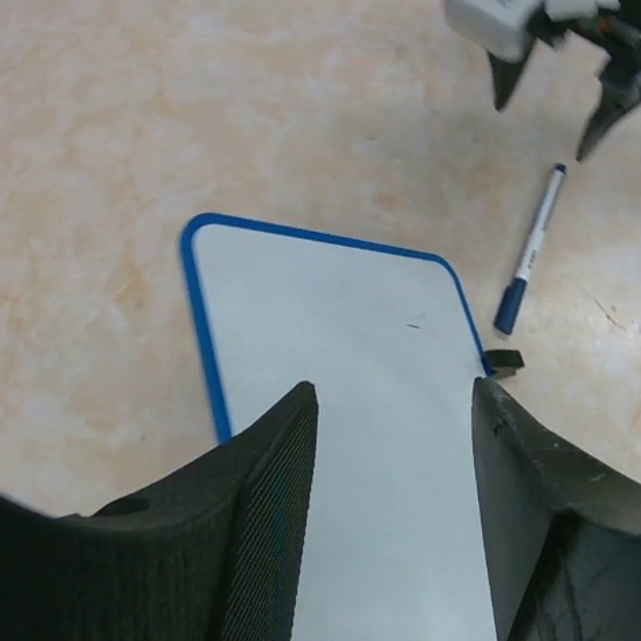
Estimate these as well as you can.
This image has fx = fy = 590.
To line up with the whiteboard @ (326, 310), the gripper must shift left.
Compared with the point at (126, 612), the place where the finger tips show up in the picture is higher.
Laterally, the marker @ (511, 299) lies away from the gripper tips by 0.084 metres right.
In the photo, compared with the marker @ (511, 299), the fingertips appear lower.
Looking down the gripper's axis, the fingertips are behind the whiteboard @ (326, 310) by 0.116 metres.
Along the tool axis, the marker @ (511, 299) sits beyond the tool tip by 0.203 metres.
